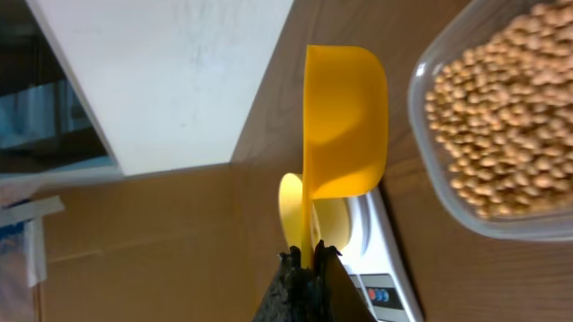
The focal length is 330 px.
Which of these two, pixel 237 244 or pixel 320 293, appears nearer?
pixel 320 293

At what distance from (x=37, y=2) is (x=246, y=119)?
1.725 ft

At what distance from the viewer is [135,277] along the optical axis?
1.03 meters

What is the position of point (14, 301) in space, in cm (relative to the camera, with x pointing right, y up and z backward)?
(-73.5, -38.2, -93.2)

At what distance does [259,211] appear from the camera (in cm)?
89.3

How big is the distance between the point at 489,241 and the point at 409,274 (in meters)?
0.11

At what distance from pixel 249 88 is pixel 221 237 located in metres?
0.58

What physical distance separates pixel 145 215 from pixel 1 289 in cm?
39.6

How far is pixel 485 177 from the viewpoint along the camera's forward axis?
0.598 feet

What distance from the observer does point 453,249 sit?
29.0 cm

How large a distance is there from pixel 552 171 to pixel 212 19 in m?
0.50

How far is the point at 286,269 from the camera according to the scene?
8.7 cm

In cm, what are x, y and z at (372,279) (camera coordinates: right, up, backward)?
(10.0, -13.6, -38.1)

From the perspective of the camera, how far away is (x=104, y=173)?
110.3cm

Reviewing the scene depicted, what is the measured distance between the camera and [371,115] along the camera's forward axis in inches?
4.25

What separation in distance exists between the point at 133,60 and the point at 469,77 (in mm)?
556

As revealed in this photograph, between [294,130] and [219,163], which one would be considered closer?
[294,130]

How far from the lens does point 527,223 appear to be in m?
0.15

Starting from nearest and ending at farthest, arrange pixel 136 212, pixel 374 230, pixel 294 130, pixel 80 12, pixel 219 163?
pixel 374 230
pixel 80 12
pixel 294 130
pixel 136 212
pixel 219 163

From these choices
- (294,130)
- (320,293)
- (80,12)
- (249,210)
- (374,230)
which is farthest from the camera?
(249,210)

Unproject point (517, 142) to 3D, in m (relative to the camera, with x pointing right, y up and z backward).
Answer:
(0.123, 0.010, -0.172)

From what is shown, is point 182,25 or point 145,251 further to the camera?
point 145,251

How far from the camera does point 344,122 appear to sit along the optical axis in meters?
0.10
